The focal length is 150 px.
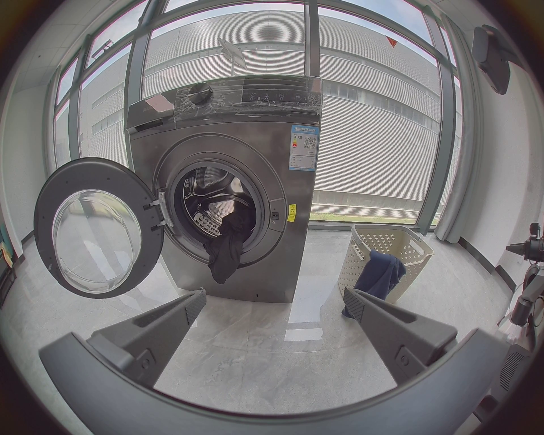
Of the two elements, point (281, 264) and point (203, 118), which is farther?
point (281, 264)

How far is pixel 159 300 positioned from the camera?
570 millimetres

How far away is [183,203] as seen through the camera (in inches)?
19.70

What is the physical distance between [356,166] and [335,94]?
1.965 feet

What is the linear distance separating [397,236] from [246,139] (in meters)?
0.868

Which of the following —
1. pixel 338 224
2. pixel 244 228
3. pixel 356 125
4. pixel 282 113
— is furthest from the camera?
pixel 338 224

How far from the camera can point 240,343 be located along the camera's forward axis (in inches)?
18.13

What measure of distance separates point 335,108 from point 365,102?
0.273 m

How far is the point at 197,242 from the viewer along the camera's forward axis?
1.623 feet

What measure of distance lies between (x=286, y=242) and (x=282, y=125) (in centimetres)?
33.5

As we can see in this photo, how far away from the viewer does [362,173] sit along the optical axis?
3.672 feet

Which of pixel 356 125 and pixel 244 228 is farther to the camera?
pixel 356 125

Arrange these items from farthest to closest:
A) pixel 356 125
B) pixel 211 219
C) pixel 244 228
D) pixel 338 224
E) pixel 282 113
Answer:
pixel 338 224
pixel 356 125
pixel 211 219
pixel 244 228
pixel 282 113

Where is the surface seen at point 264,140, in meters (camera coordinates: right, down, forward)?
(-0.017, -0.184, 0.330)

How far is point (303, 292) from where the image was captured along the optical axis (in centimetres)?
69.9

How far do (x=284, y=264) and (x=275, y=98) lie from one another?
1.625 feet

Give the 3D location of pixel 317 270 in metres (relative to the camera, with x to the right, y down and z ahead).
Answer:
(0.280, 0.328, 0.842)

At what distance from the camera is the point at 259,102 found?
281 millimetres

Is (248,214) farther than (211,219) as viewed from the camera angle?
No

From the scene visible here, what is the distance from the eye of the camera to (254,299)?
62.5cm

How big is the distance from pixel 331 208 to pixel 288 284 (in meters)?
0.929

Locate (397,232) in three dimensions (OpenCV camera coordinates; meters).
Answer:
(0.677, 0.086, 0.642)

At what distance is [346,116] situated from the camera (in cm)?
92.0
